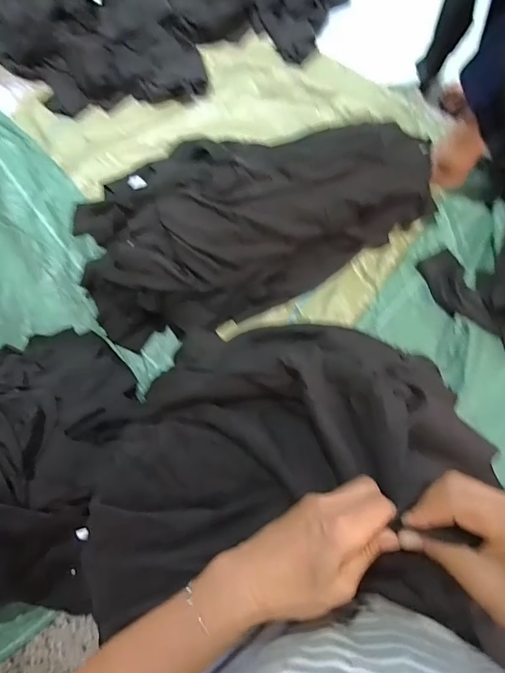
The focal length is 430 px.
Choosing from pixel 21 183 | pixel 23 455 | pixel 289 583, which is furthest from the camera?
pixel 21 183

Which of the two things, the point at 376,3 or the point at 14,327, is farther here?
the point at 376,3

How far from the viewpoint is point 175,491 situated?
42.3 cm

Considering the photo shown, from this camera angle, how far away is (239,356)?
1.606ft

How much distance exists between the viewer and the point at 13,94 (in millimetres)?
1063

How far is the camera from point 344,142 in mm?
803

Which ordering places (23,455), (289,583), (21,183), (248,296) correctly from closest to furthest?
(289,583) → (23,455) → (248,296) → (21,183)

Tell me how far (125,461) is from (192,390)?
0.114 metres

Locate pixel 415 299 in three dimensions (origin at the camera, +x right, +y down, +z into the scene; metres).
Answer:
(0.342, -0.077, 0.903)

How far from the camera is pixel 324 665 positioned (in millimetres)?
291

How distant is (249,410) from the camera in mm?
440

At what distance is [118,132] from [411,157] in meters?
0.673

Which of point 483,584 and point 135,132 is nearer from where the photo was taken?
point 483,584

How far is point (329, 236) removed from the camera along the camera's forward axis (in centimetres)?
88.4

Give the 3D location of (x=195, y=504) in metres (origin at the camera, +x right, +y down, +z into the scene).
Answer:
(-0.055, 0.165, 0.420)

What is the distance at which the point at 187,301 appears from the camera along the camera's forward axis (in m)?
0.872

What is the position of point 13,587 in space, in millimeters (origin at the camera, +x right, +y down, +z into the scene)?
(-407, 427, 732)

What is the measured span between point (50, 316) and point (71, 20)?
0.718m

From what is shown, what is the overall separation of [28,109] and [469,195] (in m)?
1.064

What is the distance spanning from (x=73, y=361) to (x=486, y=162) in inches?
39.63

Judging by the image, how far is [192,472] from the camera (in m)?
0.430

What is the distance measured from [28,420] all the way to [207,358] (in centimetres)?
41.1

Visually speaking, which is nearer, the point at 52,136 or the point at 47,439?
the point at 47,439
